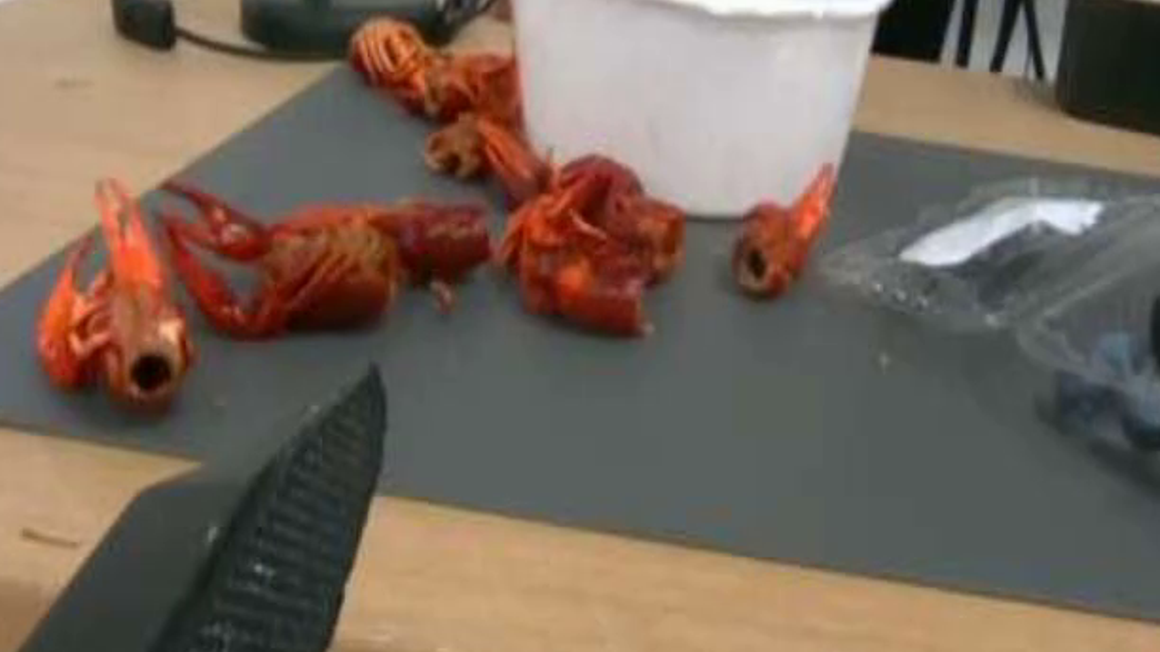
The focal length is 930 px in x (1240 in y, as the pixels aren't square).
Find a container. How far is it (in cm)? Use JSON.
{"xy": [688, 48], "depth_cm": 43.8}
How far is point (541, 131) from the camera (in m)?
0.500
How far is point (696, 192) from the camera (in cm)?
47.2
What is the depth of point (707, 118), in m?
0.454
